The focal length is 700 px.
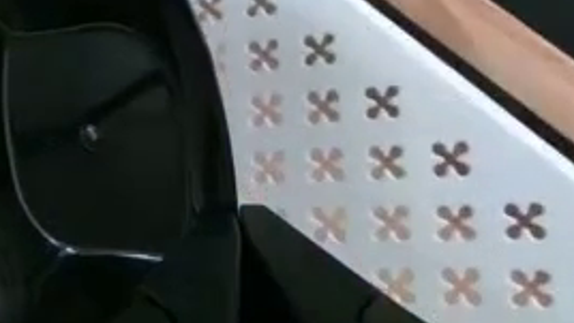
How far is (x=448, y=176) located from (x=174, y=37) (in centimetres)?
5.6

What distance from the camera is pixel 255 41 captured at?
0.140m

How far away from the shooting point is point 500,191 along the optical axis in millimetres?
129

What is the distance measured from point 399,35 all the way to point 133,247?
6.6cm

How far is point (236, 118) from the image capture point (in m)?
0.140

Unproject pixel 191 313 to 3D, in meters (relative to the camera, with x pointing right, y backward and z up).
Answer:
(-0.010, -0.070, -0.015)

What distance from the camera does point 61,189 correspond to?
0.464 feet

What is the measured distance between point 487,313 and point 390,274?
0.017 meters

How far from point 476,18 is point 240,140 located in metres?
0.150

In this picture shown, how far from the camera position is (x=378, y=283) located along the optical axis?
0.435 ft

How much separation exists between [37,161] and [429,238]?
0.262ft

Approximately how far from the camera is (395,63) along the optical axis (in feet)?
0.439

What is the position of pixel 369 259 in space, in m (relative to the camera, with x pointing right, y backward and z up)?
(0.014, -0.133, -0.018)

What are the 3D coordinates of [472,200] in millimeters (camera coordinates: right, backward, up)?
(32, -130, -7)

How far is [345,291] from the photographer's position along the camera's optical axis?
7.7 cm

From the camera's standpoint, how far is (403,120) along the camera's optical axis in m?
0.133

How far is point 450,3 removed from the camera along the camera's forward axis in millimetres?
261
